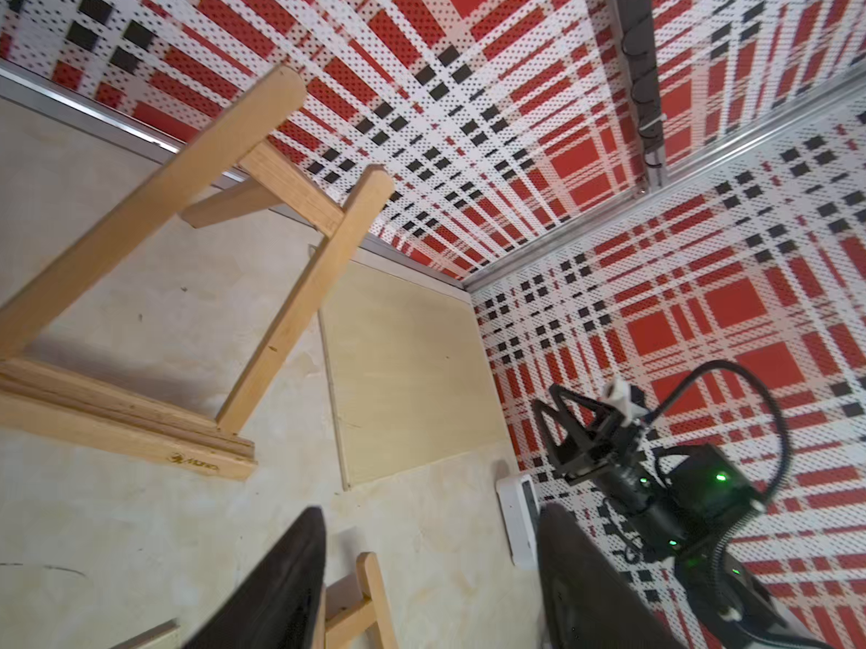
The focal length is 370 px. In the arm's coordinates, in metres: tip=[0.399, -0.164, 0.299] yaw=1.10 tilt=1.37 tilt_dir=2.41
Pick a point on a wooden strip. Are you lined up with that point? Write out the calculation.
Wooden strip: at (241, 127)
Where the gripper would land if lowered vertically: (68, 629)
Error right in the image ≈ -0.086 m (measured in the arm's xy plane; from this camera angle, the point appears right of the landing spot)
Error up in the image ≈ 0.165 m
Image right, in the arm's axes = (cos(yaw), sin(yaw)) = (cos(1.10), sin(1.10)) = (0.454, 0.891)
Image up, in the arm's axes = (-sin(yaw), cos(yaw)) = (-0.891, 0.454)
Move = error right × image right + error up × image up = -0.086 × (0.454, 0.891) + 0.165 × (-0.891, 0.454) = (-0.186, -0.002) m
Goal = tip + move = (0.399, -0.164) + (-0.186, -0.002) = (0.213, -0.166) m
Length of the move = √((-0.186)² + (-0.002)²) = 0.186 m
Lined up (within 0.02 m)? 0.186 ≥ 0.02, so no
